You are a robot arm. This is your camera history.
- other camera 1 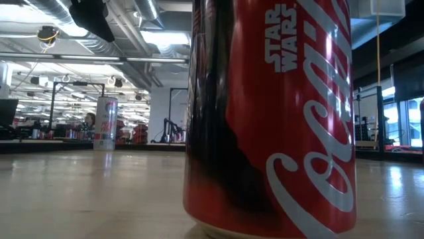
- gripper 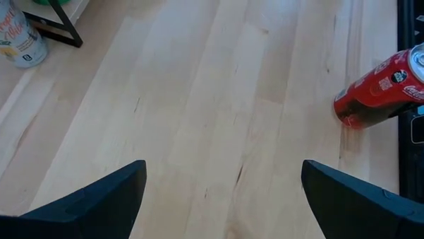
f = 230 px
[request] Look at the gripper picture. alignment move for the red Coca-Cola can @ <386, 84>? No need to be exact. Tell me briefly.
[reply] Just 8 in right and 1 in up.
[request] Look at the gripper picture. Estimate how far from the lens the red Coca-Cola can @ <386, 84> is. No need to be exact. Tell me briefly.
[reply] About 10 in from the camera.
